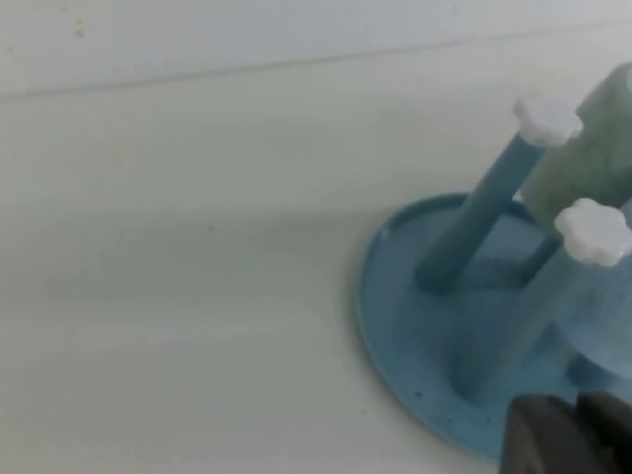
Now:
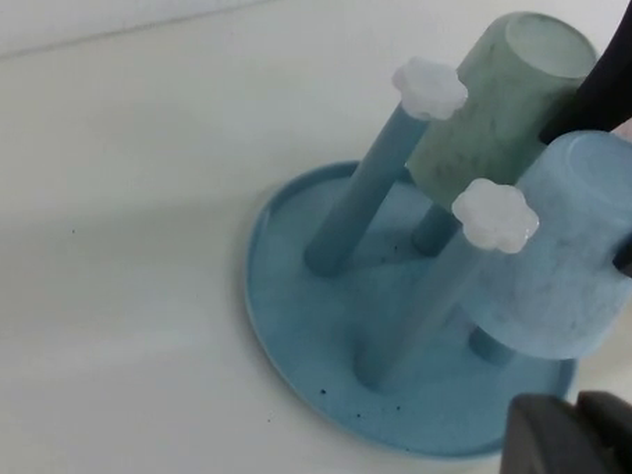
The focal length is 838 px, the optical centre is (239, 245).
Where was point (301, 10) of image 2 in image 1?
[440, 57]
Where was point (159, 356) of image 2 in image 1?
[272, 341]
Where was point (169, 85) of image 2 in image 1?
[308, 111]
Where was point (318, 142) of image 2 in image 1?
[441, 175]
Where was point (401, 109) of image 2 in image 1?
[519, 136]
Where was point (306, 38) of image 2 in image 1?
[442, 82]
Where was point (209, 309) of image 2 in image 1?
[321, 308]
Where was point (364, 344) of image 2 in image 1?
[463, 358]
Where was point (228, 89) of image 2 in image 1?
[363, 120]
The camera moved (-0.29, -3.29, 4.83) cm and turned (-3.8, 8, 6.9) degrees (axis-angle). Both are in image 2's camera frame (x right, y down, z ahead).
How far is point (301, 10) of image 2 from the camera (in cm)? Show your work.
Match in image 1: (440, 57)
Lens distortion: small
With the camera's turn undone = (440, 57) rotated by (3.8, -8, -6.9) degrees = (295, -13)
Disparity in y = -13 - 10 = -23 px
Pixels from centre = -13 - 245 = -258 px
Depth = (focal length · move down - pixels from centre · move ahead) / disparity = (838 · (-3.29) - (-258) · 4.83) / (-23) = (-2757.02 - (-1246.14)) / (-23) = -1510.88 / (-23) = 65.7 cm
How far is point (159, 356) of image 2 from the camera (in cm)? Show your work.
Match in image 1: (272, 341)
Lens distortion: small
With the camera's turn undone = (272, 341) rotated by (3.8, -8, -6.9) degrees = (163, 288)
Disparity in y = 288 - 356 = -68 px
Pixels from centre = 288 - 245 = 43 px
Depth = (focal length · move down - pixels from centre · move ahead) / disparity = (838 · (-3.29) - 43 · 4.83) / (-68) = (-2757.02 - 207.69) / (-68) = -2964.71 / (-68) = 43.6 cm
